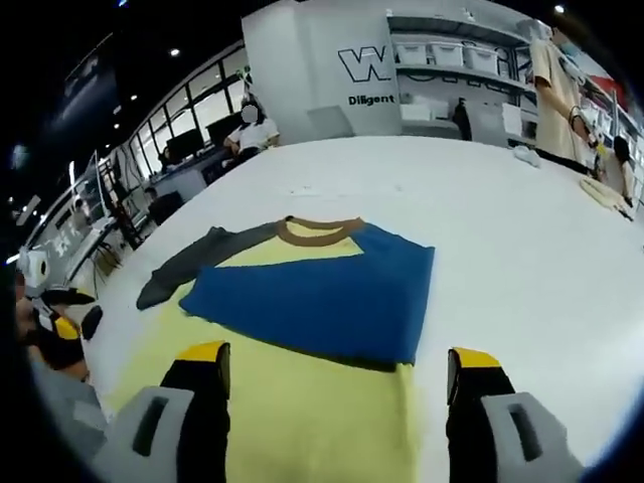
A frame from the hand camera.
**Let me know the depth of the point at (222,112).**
273.4 centimeters

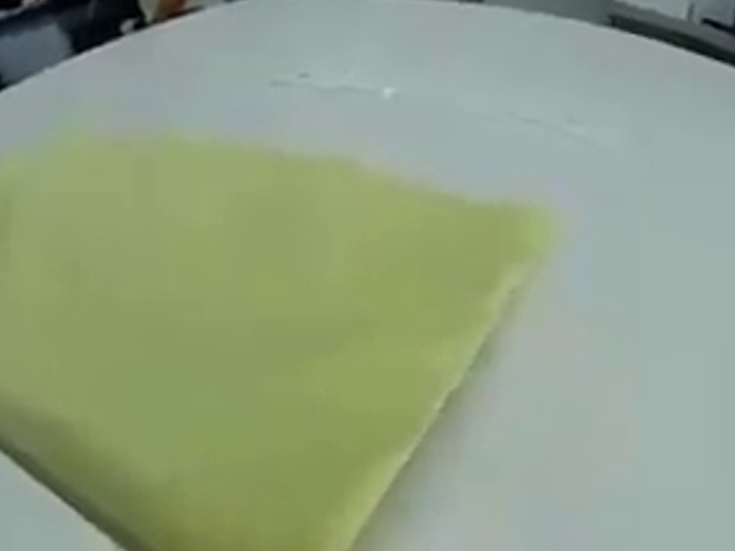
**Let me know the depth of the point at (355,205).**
25.2 centimeters

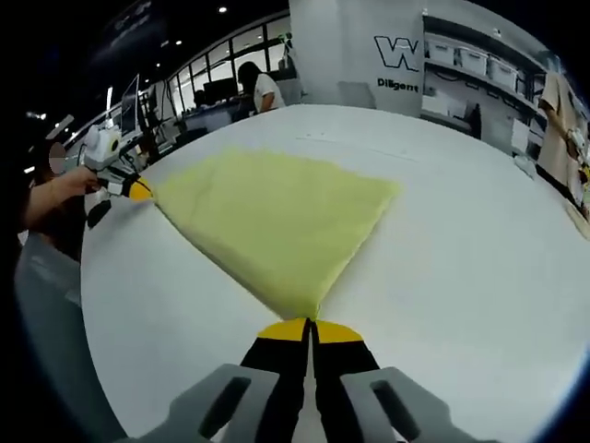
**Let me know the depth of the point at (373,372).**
5.4 centimeters

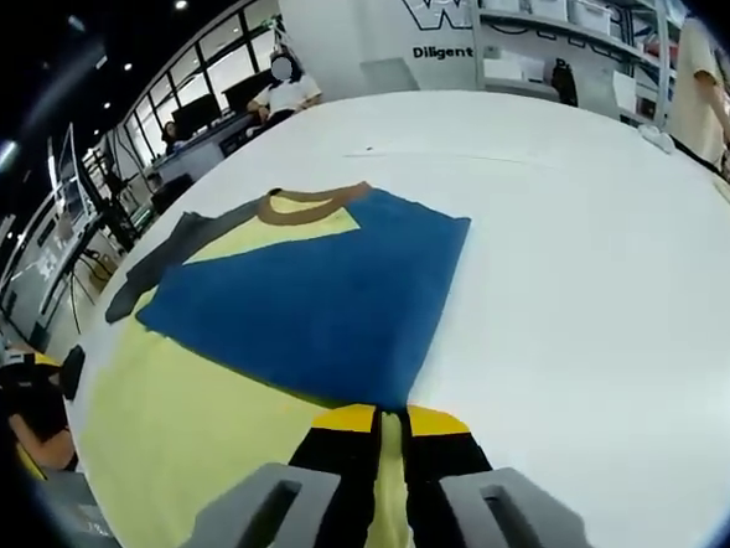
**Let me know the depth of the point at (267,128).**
170.4 centimeters

